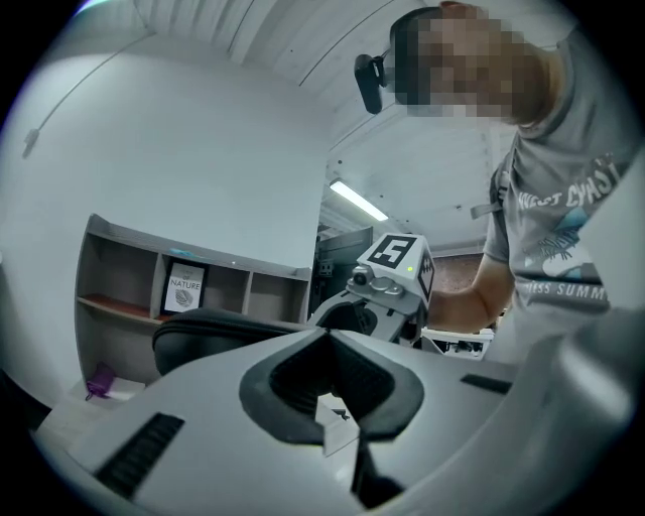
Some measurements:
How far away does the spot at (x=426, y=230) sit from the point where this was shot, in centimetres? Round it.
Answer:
The depth is 345 centimetres.
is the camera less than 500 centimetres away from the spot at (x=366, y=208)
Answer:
yep
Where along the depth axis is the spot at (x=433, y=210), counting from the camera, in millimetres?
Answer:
The spot at (x=433, y=210) sits about 2576 millimetres away.
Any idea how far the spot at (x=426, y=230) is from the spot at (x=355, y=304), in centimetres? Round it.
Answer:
Straight line: 422 centimetres.
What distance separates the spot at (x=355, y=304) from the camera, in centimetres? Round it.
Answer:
Estimated at 19 centimetres.
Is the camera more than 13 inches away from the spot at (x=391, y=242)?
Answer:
nope
